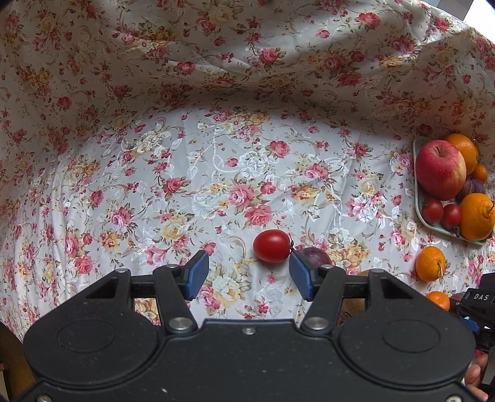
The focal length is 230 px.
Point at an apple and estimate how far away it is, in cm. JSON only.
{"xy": [439, 165], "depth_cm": 20.3}
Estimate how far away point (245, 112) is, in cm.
30.0
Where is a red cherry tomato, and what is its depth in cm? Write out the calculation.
Position in the image: (270, 245)
Endpoints: (253, 246), (290, 246)
Size in the image = 290 - 253 = 37 px
Actual size ~ 3.7 cm
Depth = focal length * actual size / size in the image = 230 * 3.7 / 37 = 23.0 cm
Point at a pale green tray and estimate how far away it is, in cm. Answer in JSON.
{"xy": [420, 196], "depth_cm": 24.9}
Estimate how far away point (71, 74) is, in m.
0.23
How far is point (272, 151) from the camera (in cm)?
27.8
